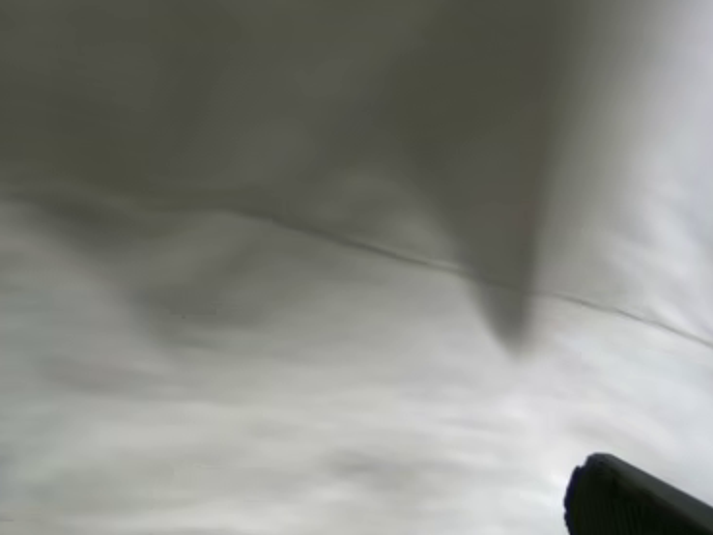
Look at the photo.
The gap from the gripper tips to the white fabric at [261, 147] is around 5 cm.
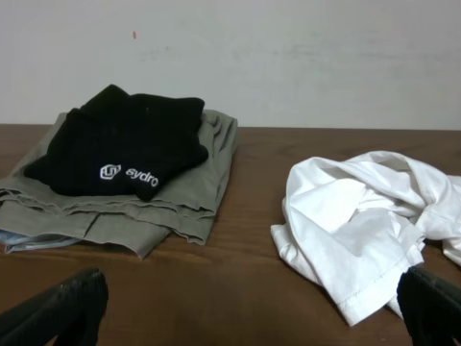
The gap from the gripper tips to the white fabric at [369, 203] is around 28 cm.
